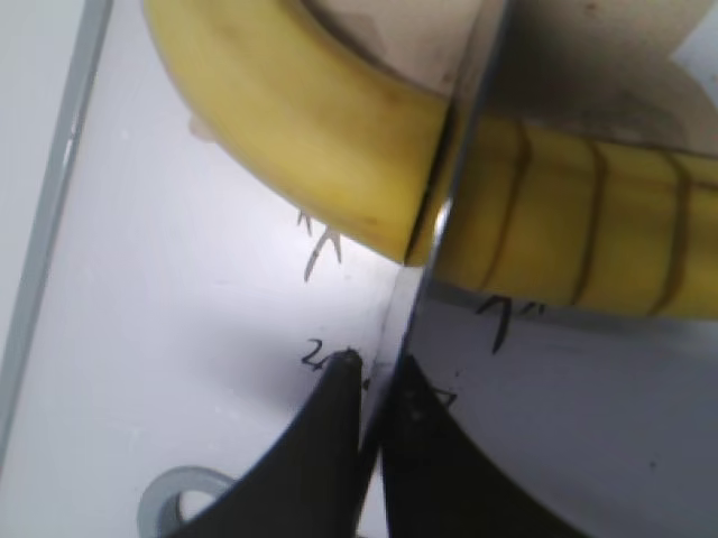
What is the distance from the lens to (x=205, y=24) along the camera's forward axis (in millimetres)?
108

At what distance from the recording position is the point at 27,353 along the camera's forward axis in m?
0.16

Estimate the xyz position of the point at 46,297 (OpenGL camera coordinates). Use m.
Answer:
(-0.091, -0.013, -0.161)

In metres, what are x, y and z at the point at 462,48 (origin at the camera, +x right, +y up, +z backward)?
(0.023, 0.046, -0.126)

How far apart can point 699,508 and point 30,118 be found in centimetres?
20.4

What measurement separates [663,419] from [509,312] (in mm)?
44

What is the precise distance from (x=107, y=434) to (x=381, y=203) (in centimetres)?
11.5

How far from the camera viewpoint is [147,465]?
0.16 m

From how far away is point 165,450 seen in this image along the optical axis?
0.526 ft

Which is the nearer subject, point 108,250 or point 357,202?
point 357,202

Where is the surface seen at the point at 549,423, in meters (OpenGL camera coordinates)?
(0.047, -0.043, -0.139)

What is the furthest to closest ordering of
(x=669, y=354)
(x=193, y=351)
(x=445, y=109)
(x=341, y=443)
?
1. (x=193, y=351)
2. (x=669, y=354)
3. (x=445, y=109)
4. (x=341, y=443)

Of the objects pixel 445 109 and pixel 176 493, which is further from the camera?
pixel 176 493

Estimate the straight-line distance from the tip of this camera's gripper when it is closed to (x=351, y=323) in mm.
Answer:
28

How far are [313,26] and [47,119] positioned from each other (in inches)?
3.67

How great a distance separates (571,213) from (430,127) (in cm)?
3.1

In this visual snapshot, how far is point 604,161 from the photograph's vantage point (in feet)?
0.34

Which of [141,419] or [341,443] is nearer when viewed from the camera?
[341,443]

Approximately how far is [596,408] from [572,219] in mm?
58

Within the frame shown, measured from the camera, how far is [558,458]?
13.9 cm

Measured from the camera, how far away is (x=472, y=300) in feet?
0.45

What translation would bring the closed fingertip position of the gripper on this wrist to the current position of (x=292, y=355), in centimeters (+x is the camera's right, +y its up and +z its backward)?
(-2.1, 0.4, -2.9)

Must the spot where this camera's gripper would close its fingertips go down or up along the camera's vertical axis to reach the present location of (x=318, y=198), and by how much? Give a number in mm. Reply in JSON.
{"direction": "up", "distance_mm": 43}

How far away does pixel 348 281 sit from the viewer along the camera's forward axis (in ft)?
0.47

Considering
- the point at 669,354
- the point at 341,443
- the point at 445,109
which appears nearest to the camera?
the point at 341,443

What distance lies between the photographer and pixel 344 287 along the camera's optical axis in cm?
14.3

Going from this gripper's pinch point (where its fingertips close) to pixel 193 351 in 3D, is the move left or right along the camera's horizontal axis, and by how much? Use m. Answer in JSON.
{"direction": "left", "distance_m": 0.049}
